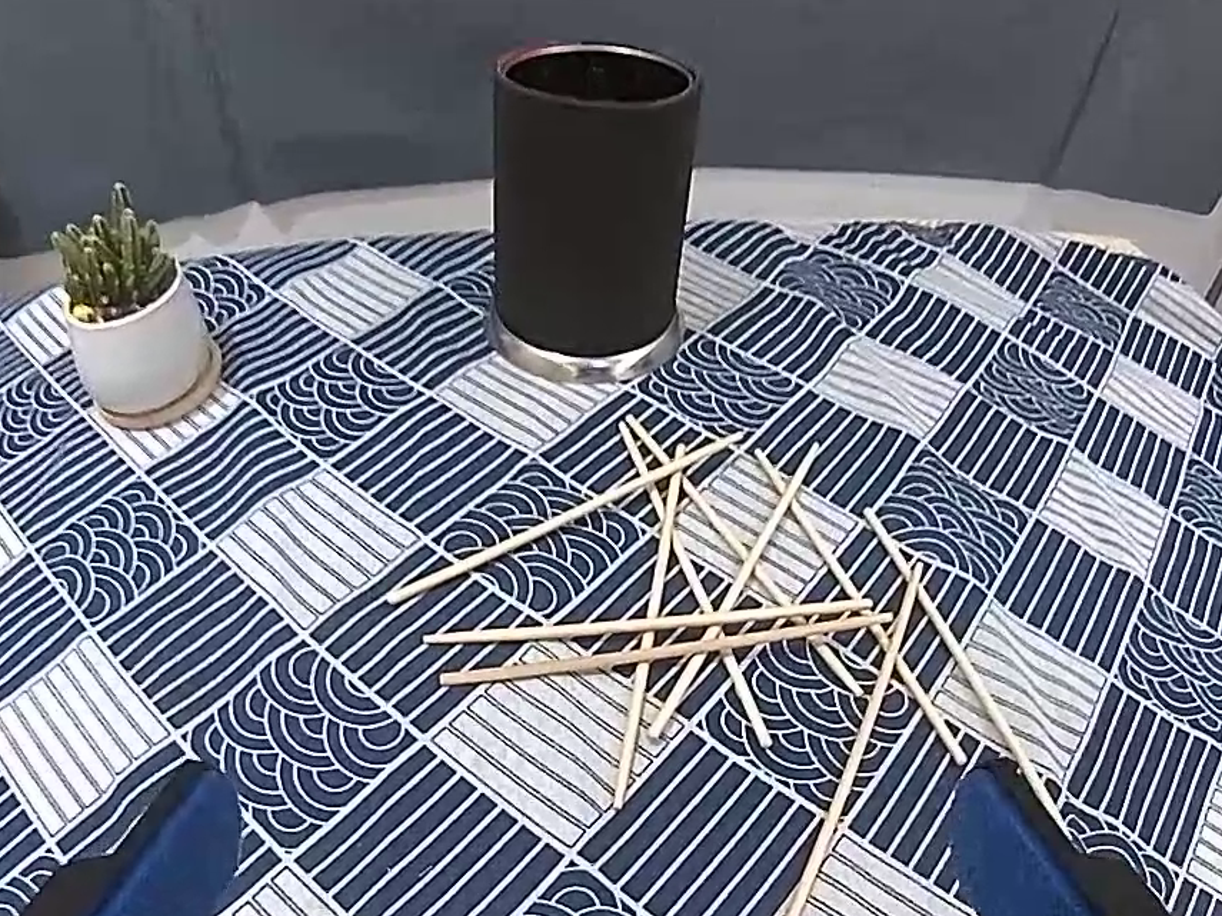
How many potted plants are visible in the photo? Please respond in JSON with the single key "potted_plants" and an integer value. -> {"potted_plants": 1}
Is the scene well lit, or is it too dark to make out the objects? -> Well lit
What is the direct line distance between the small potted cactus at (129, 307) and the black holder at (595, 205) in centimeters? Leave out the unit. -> 25.2
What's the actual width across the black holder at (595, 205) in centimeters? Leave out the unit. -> 10.2
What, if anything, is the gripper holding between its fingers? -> The gripper is not holding anything.
